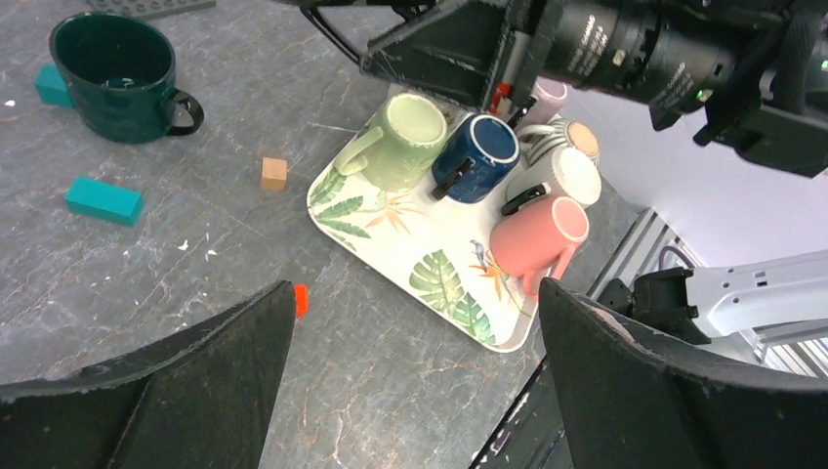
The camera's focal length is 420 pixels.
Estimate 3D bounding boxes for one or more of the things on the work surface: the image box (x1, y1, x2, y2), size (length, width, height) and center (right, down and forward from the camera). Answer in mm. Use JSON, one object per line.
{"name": "teal block", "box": [64, 178, 143, 227], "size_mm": [53, 26, 26], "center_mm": [-274, -26, 379]}
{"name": "dark green mug", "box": [49, 12, 204, 144], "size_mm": [106, 89, 85], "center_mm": [-268, -133, 400]}
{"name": "wooden cube", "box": [261, 157, 287, 191], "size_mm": [26, 23, 25], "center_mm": [-152, -62, 458]}

